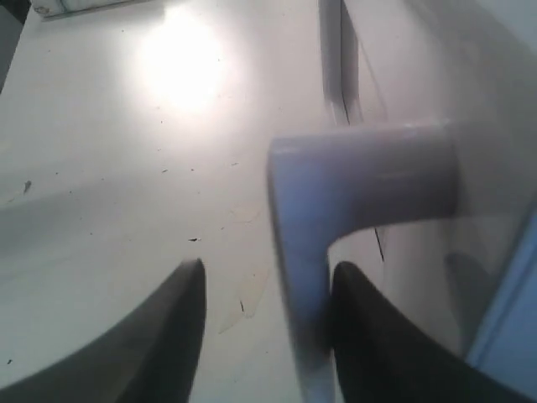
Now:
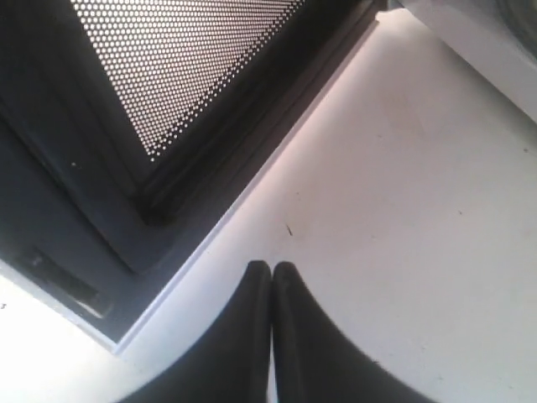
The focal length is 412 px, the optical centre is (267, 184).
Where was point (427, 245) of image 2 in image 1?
hidden
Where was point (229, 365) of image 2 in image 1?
on the gripper
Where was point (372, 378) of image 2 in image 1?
on the gripper
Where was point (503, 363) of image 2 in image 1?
out of view
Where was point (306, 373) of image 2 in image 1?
on the gripper
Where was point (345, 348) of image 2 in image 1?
on the gripper
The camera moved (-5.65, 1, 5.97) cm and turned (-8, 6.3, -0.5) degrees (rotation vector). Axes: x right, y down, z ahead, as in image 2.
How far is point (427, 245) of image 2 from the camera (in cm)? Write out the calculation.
Same point in image 1: hidden, so can't triangulate
Depth by eye ≈ 24.7 cm
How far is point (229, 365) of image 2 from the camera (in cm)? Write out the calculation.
Same point in image 1: it moves with the camera, so can't triangulate
Depth by eye ≈ 6.8 cm
